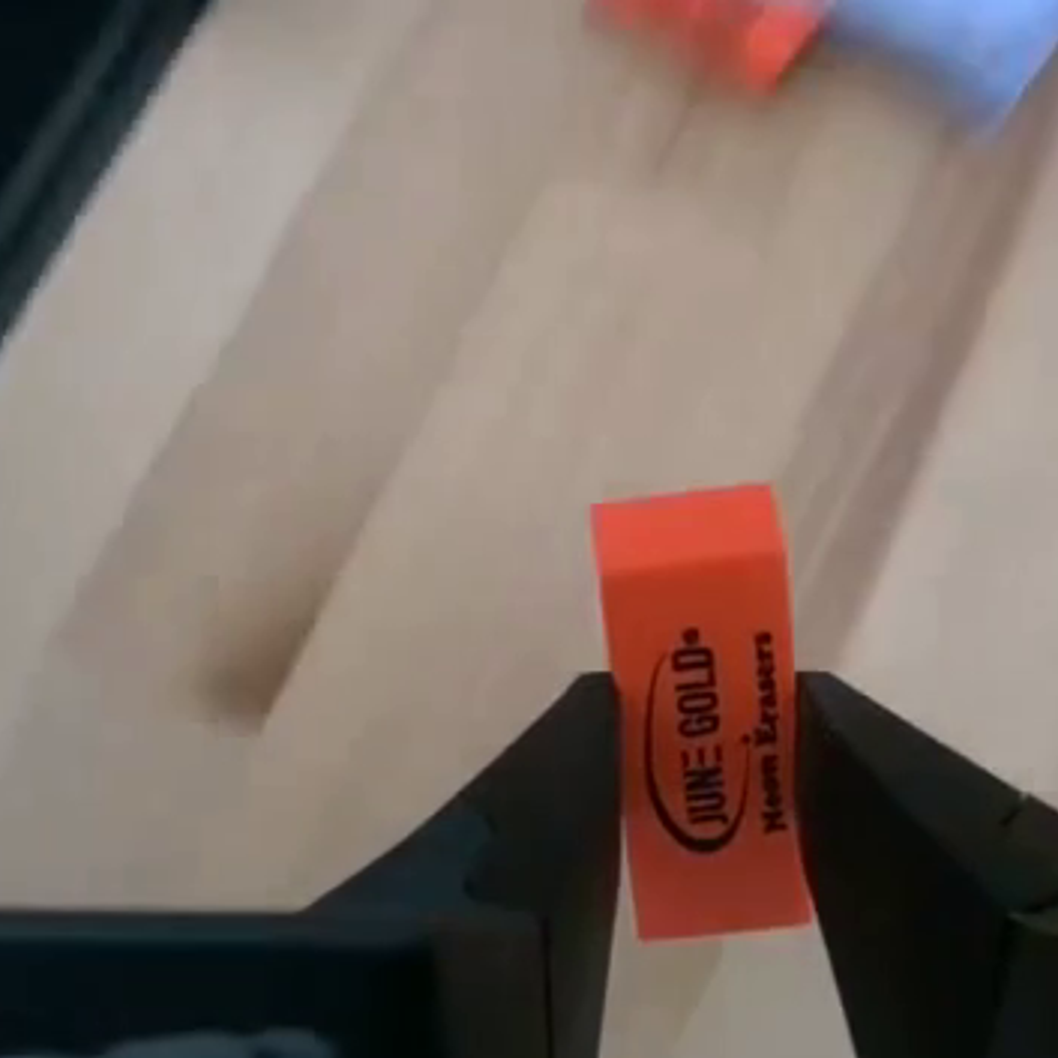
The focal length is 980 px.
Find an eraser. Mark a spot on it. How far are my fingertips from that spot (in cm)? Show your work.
Where the fingertips would meet: pixel (702, 707), depth ≈ 10.9 cm
Eraser: pixel (693, 558), depth ≈ 10.3 cm
Forward = object depth - fingertip depth = 10.3 - 10.9 = -0.6 cm
Right of the fingertips ≈ -0.1 cm
Down from the fingertips ≈ -1.7 cm
Distance = sqrt(forward^2 + right^2 + down^2) = sqrt((-0.6)^2 + (-0.1)^2 + (-1.7)^2) = 1.8 cm
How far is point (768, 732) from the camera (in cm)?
10.5
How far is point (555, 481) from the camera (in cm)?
18.9
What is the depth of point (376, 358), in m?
0.197
